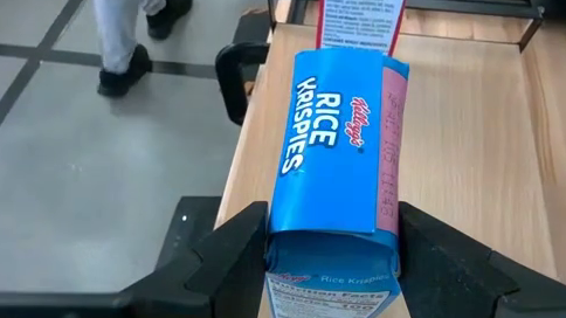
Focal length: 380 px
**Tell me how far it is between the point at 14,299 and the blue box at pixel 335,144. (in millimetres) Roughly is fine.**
77

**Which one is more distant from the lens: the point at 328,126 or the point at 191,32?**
point at 191,32

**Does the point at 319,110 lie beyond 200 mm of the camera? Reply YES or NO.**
NO

